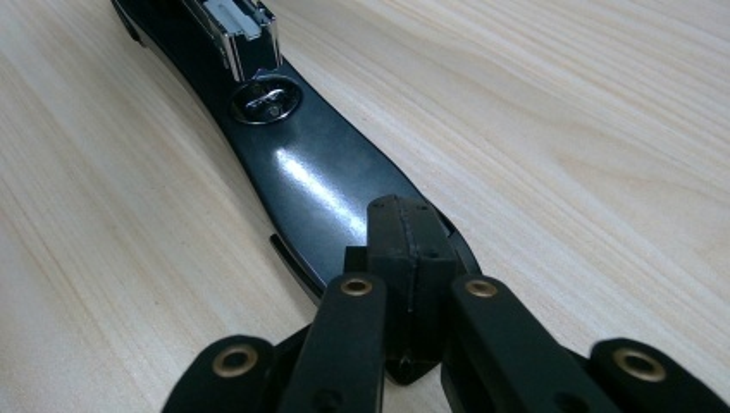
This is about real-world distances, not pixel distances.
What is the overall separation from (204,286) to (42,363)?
1.95 inches

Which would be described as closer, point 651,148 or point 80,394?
point 80,394

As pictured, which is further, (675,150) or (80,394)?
(675,150)

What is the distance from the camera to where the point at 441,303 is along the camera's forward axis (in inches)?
3.11

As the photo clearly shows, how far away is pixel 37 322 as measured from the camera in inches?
4.58

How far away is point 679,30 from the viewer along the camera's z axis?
187 millimetres

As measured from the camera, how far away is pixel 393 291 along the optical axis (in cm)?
8.0

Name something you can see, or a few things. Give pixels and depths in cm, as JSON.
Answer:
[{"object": "round anvil plate", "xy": [266, 98], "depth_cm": 14.1}, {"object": "metal staple channel", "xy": [240, 26], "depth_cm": 12.1}]

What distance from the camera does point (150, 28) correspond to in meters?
0.17

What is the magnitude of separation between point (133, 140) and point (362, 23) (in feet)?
0.39

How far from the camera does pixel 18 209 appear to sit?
13.6 cm

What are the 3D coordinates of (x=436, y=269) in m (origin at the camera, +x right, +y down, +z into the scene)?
(0.015, 0.013, 0.078)

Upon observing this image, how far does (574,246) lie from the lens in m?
0.13

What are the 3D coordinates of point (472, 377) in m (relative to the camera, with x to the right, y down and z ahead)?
(0.019, 0.030, 0.065)

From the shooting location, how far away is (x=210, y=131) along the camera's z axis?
0.504 feet

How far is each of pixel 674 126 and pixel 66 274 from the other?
9.44 inches

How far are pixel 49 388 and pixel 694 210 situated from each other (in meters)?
0.22

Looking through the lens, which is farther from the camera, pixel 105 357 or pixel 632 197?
pixel 632 197
